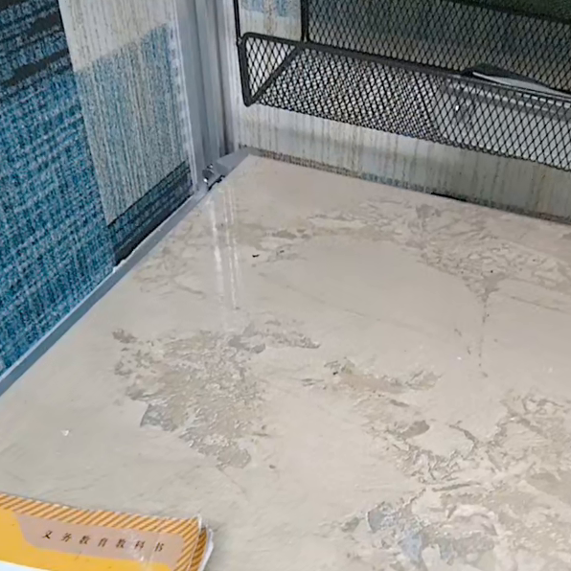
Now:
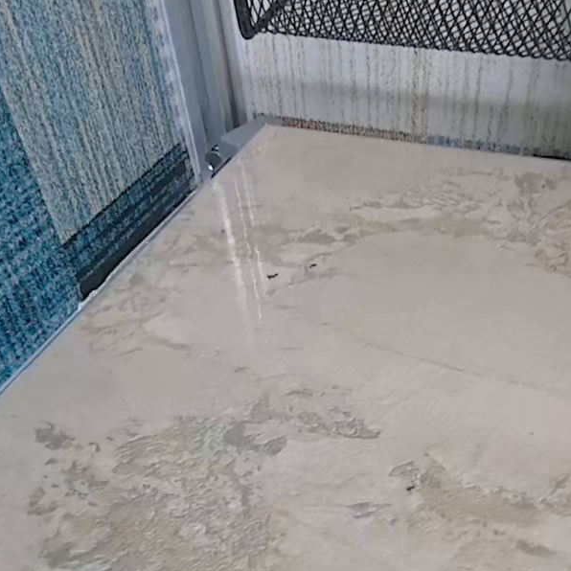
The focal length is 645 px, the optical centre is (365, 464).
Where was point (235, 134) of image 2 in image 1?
[226, 159]
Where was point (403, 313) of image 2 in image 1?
[336, 283]
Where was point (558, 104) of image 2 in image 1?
[447, 162]
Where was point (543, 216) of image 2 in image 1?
[430, 232]
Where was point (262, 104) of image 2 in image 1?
[245, 139]
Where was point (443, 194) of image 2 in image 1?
[367, 213]
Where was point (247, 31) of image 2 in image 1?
[248, 101]
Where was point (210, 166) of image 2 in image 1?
[205, 179]
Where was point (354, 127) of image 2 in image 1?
[309, 162]
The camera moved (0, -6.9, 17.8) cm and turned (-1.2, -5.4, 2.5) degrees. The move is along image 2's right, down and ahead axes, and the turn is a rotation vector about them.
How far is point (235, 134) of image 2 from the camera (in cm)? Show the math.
Same point in image 1: (226, 159)
Lens distortion: small, but non-square pixels can throw off triangulation
Depth ≈ 42.2 cm
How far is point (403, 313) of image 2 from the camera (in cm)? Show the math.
Same point in image 1: (336, 283)
Lens distortion: small, but non-square pixels can throw off triangulation
Depth ≈ 28.7 cm
